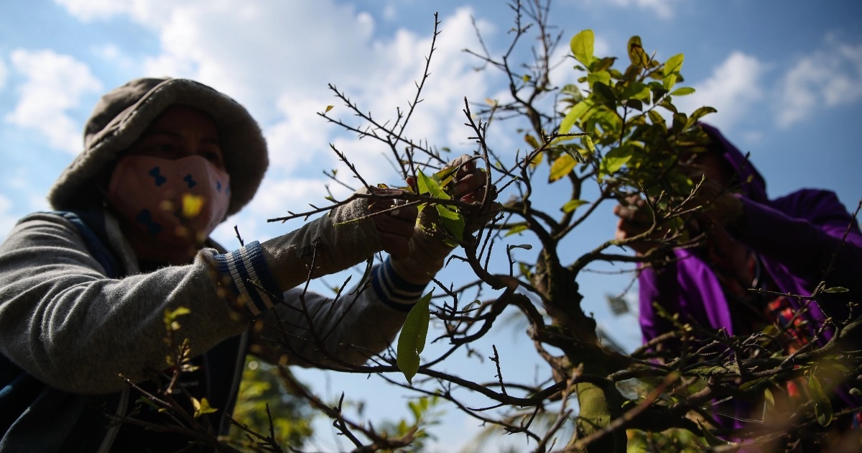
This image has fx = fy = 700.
will need to grip the gray bucket hat, how wide is it about 0.308 meters
What distance separates the pink face mask seen at (x=169, y=197) from the camera? about 1.044 meters
